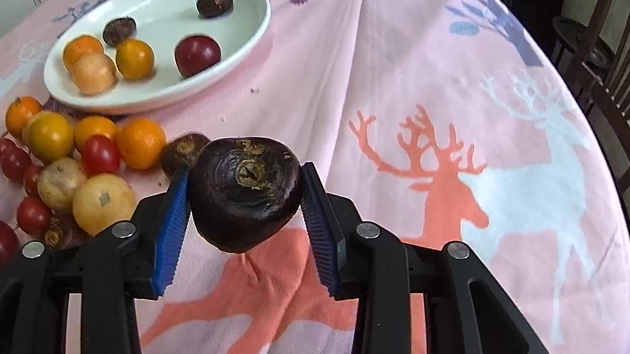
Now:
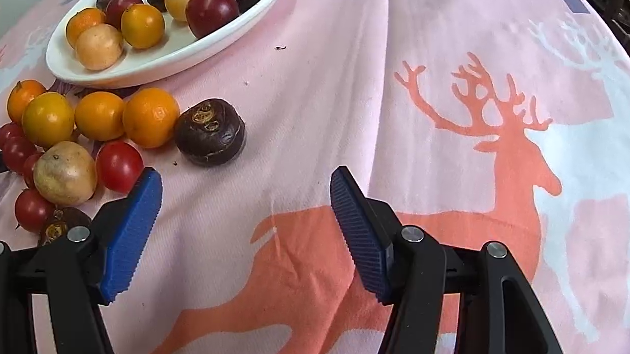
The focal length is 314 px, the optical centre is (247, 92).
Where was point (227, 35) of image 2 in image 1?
[209, 77]
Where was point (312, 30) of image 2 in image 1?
[283, 76]
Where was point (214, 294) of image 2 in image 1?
[190, 290]
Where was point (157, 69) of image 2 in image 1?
[146, 101]
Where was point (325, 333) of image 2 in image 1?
[278, 324]
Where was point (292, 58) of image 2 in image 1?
[264, 100]
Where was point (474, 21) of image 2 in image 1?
[428, 74]
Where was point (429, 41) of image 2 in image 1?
[383, 93]
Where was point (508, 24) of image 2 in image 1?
[459, 78]
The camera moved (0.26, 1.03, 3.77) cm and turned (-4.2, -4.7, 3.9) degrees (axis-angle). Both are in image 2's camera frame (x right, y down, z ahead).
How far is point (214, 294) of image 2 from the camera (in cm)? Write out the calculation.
Same point in image 1: (190, 290)
Lens distortion: too large to triangulate
Estimated depth: about 11.5 cm
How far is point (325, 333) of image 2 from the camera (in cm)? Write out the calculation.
Same point in image 1: (278, 324)
Lens distortion: too large to triangulate
Estimated depth: about 9.3 cm
